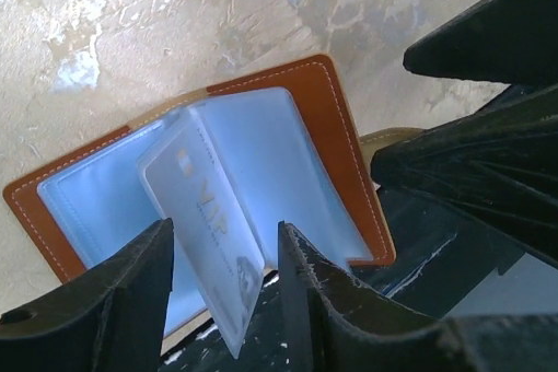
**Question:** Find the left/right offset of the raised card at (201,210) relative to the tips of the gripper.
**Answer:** 1.0 cm to the left.

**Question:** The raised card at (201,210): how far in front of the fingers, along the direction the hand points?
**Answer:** Around 1.9 cm.

